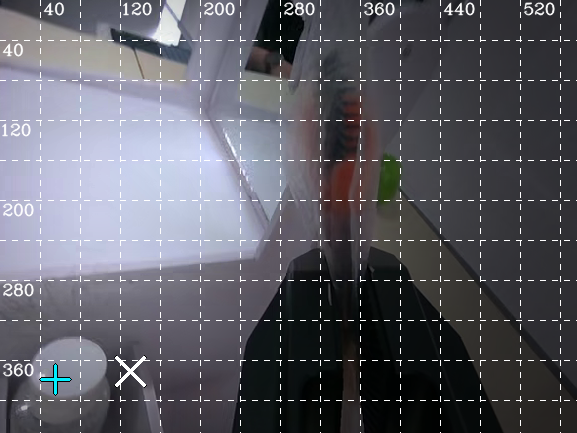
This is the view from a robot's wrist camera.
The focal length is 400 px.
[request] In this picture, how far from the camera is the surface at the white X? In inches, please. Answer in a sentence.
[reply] Looking through the camera, the surface at the white X is about 7.5 in away.
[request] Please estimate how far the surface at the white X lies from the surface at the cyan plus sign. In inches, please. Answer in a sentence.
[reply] The segment joining the surface at the white X and the surface at the cyan plus sign has a length of 2.1 in.
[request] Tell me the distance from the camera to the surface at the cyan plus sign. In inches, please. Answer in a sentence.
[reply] The surface at the cyan plus sign appears at a camera distance of 5.6 in.
